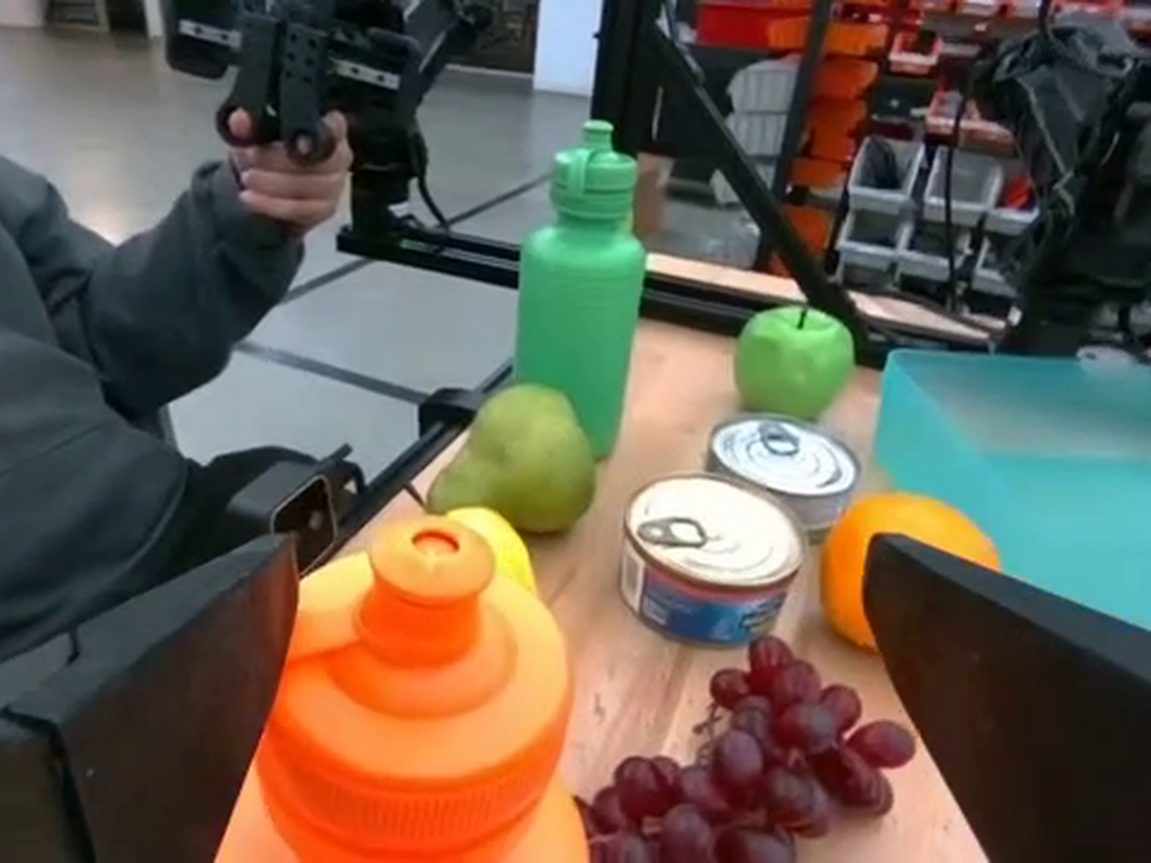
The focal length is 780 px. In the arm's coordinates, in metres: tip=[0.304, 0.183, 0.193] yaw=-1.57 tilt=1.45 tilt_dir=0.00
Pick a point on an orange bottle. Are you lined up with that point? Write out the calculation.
Orange bottle: at (416, 722)
Going straight down, the gripper lands at: (566, 689)
Offset right in the image ≈ -0.022 m
Offset up in the image ≈ -0.008 m
Image right, in the arm's axes = (cos(yaw), sin(yaw)) = (cos(-1.57), sin(-1.57)) = (0.001, -1.000)
Image up, in the arm's axes = (-sin(yaw), cos(yaw)) = (1.000, 0.001)
Move = offset right · image right + offset up · image up = -0.022 · (0.001, -1.000) + (-0.008) · (1.000, 0.001) = (-0.008, 0.022) m
Target = tip + move = (0.304, 0.183) + (-0.008, 0.022) = (0.296, 0.205) m
Length of the move = √((-0.008)² + 0.022²) = 0.023 m
Lined up (within 0.02 m)? 0.023 ≥ 0.02, so no
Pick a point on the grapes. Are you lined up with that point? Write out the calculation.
Grapes: at (751, 768)
Going straight down, the gripper lands at: (566, 689)
Offset right in the image ≈ 0.076 m
Offset up in the image ≈ 0.089 m (measured parallel to the ground, though from here the point appears below the landing spot)
Image right, in the arm's axes = (cos(yaw), sin(yaw)) = (cos(-1.57), sin(-1.57)) = (0.001, -1.000)
Image up, in the arm's axes = (-sin(yaw), cos(yaw)) = (1.000, 0.001)
Move = offset right · image right + offset up · image up = 0.076 · (0.001, -1.000) + 0.089 · (1.000, 0.001) = (0.089, -0.076) m
Target = tip + move = (0.304, 0.183) + (0.089, -0.076) = (0.393, 0.107) m
Length of the move = √(0.089² + (-0.076)²) = 0.117 m
Lined up (within 0.02 m)? 0.117 ≥ 0.02, so no
